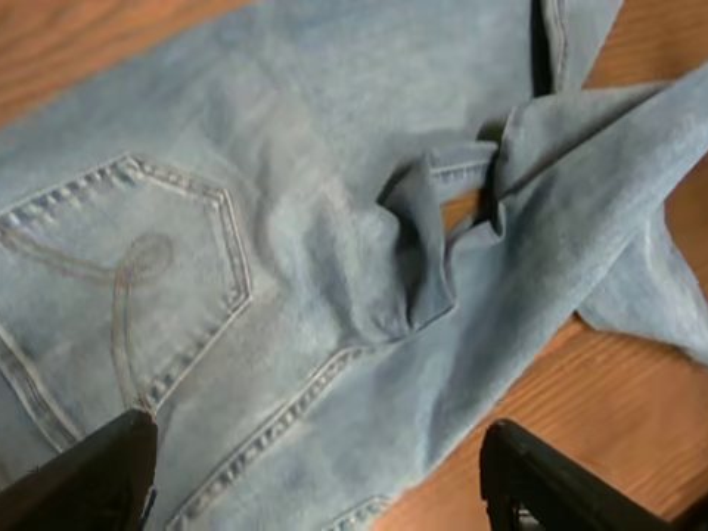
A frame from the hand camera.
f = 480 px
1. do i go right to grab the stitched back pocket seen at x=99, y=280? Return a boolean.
false
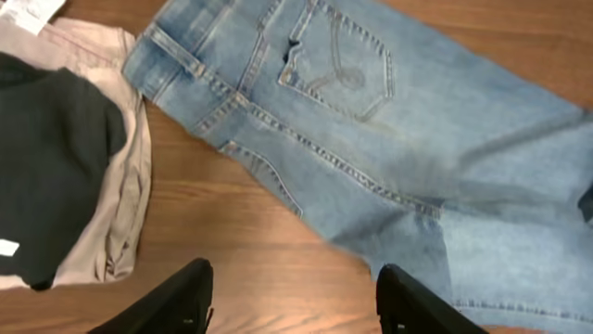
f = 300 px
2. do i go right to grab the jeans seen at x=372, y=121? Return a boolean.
true
